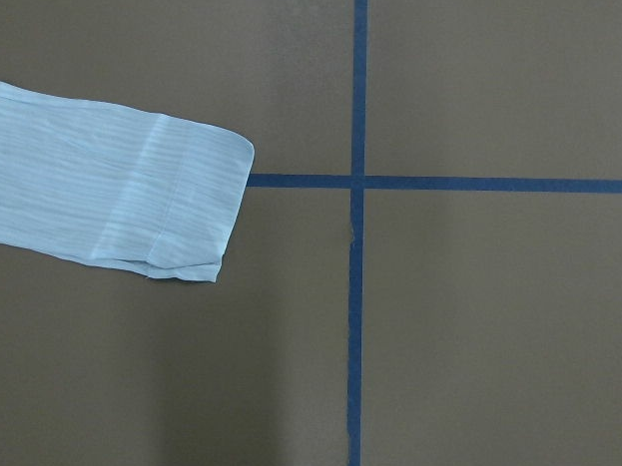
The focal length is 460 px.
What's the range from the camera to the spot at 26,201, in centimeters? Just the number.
34.5
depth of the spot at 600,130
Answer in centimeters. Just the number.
34.3
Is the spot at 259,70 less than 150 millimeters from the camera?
No
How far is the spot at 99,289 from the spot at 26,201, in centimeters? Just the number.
8.7
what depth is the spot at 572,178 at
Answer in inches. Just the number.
13.4
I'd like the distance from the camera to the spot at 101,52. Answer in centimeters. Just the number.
35.4
